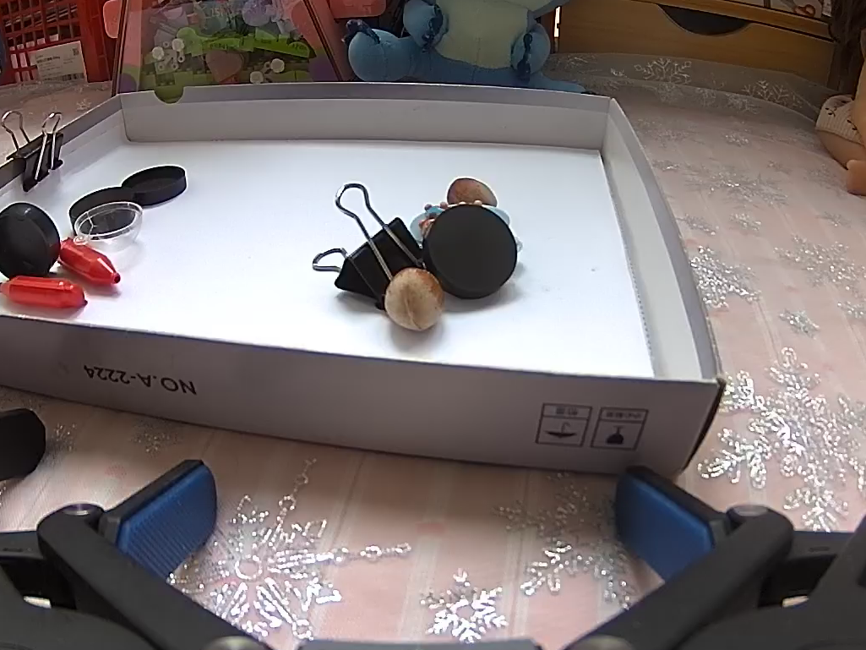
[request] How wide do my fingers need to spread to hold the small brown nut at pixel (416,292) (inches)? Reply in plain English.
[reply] The real width of the small brown nut at pixel (416,292) is roughly 0.7 in.
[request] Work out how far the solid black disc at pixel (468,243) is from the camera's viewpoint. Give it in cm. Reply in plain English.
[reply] The range from the camera to the solid black disc at pixel (468,243) is 21.4 cm.
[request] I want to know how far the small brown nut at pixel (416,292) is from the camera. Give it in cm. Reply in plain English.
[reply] The depth of the small brown nut at pixel (416,292) is 19.6 cm.
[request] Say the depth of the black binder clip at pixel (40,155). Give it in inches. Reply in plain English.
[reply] The distance from the camera to the black binder clip at pixel (40,155) is 11.0 in.
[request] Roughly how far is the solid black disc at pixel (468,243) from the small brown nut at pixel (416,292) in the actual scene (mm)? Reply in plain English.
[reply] The segment joining the solid black disc at pixel (468,243) and the small brown nut at pixel (416,292) has a length of 31 mm.
